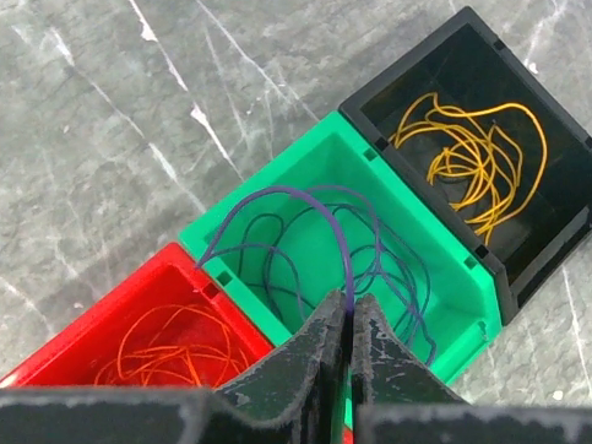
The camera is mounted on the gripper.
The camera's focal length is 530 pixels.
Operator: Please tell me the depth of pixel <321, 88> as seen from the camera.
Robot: About 0.412 meters from the camera.
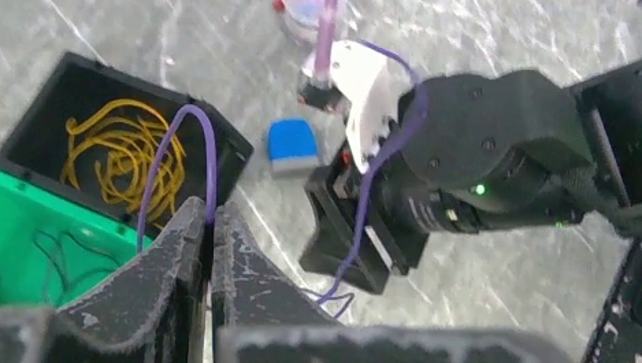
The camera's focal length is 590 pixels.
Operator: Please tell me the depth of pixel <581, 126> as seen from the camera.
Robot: About 0.294 meters from the camera.
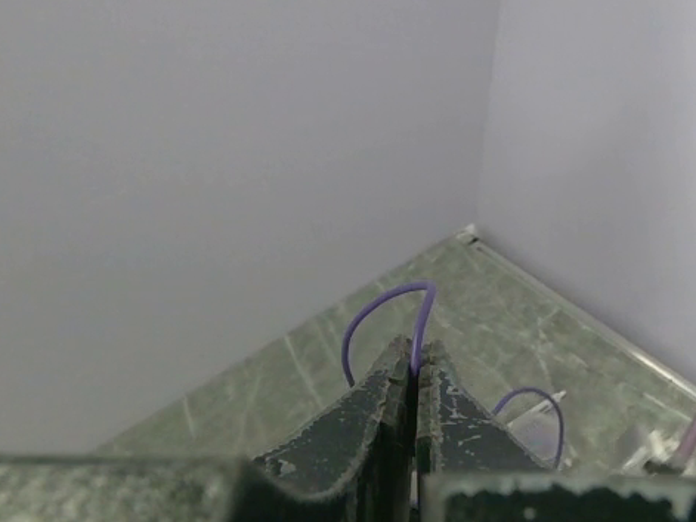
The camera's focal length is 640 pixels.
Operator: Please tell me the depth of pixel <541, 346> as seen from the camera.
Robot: About 0.849 meters from the camera.
